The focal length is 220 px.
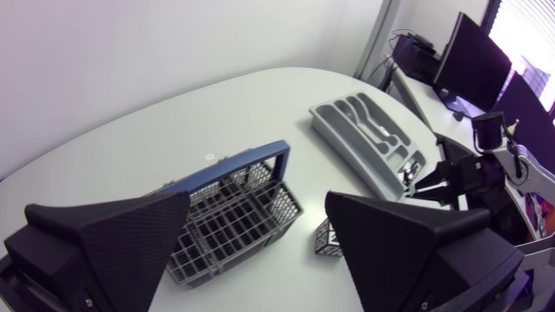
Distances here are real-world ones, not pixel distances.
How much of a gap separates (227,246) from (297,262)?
0.178 metres

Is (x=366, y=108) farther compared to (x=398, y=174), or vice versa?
(x=366, y=108)

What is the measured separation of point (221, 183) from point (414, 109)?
111.7 cm

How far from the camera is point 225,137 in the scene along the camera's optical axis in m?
0.550

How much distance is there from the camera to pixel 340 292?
0.365 meters

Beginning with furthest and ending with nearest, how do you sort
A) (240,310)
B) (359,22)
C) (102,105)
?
(359,22) > (102,105) > (240,310)

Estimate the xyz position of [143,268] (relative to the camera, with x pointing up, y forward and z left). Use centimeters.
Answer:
(-4.1, 6.0, 4.6)

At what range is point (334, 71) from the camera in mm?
1198

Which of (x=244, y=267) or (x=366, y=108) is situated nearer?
(x=244, y=267)

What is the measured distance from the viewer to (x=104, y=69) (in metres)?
0.401

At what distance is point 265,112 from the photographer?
2.105 ft

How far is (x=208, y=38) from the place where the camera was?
0.564m

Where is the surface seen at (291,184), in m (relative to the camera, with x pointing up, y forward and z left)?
(-0.065, 0.503, -0.032)

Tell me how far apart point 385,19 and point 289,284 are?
0.947 metres

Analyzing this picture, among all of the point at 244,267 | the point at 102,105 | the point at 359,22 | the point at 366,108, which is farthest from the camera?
the point at 359,22

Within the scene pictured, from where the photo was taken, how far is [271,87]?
0.728 meters

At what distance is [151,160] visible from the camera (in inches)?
18.04

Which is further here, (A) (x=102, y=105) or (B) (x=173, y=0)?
(A) (x=102, y=105)

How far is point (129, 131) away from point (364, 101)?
76.8cm

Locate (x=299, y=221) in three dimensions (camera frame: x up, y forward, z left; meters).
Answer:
(-0.137, 0.450, -0.049)

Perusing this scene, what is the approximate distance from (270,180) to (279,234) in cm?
9.2

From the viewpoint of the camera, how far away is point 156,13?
0.399 metres

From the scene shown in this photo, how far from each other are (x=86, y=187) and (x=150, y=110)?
0.292 metres
